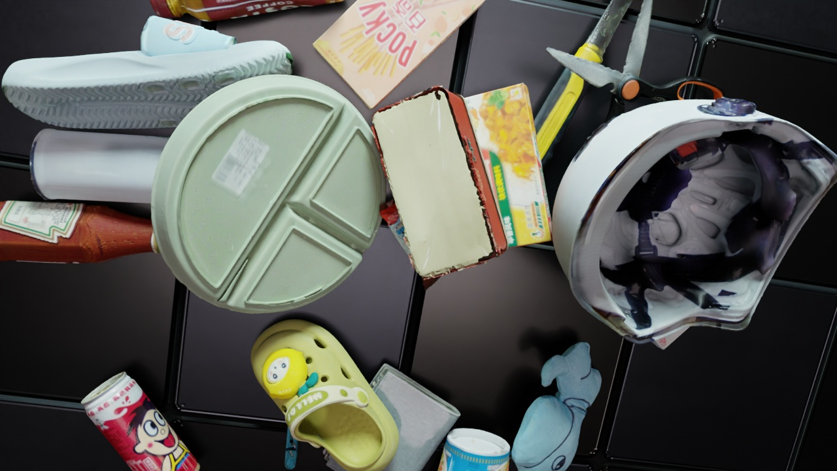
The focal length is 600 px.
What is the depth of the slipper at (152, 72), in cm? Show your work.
Edges: (34, 119), (273, 40)
True span across the view ≈ 22.8 cm
Span in the image = sqrt((273 - 34)^2 + (119 - 40)^2) = 252 px
Depth = focal length * true span / span in the image = 600 * 22.8 / 252 = 54.3 cm
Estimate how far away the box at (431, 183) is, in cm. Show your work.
Edges: (404, 99), (459, 270)
True span across the view ≈ 17.0 cm
Span in the image = sqrt((459 - 404)^2 + (270 - 99)^2) = 180 px
Depth = focal length * true span / span in the image = 600 * 17.0 / 180 = 56.7 cm
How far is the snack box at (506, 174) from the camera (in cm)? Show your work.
Edges: (495, 89), (534, 243)
True span across the view ≈ 15.8 cm
Span in the image = sqrt((534 - 495)^2 + (243 - 89)^2) = 159 px
Depth = focal length * true span / span in the image = 600 * 15.8 / 159 = 59.6 cm
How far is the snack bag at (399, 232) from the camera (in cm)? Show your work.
Edges: (383, 203), (433, 285)
True span across the view ≈ 10.0 cm
Span in the image = sqrt((433 - 383)^2 + (285 - 203)^2) = 96 px
Depth = focal length * true span / span in the image = 600 * 10.0 / 96 = 62.5 cm
